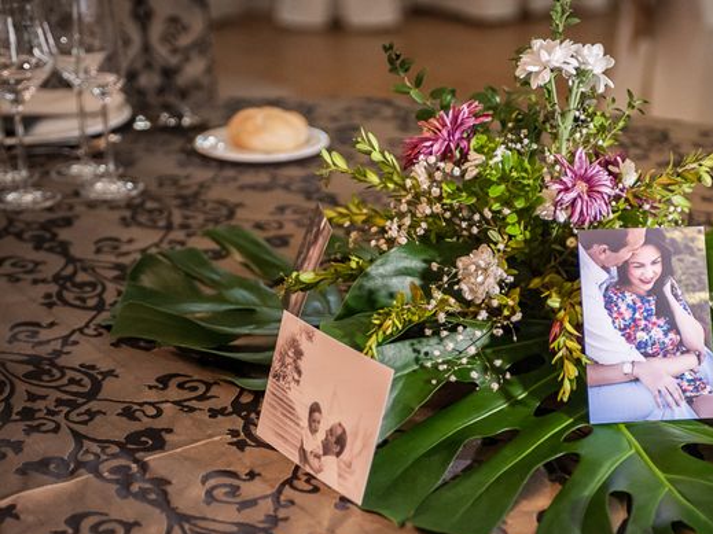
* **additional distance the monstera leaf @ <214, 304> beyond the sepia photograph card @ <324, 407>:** 0.23 m
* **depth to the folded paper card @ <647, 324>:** 1.27 m
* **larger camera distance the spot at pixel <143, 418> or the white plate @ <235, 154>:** The white plate @ <235, 154>
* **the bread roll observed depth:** 1.92 m
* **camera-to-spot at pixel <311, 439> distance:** 1.24 m
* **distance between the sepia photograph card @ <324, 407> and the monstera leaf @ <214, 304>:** 0.27 m
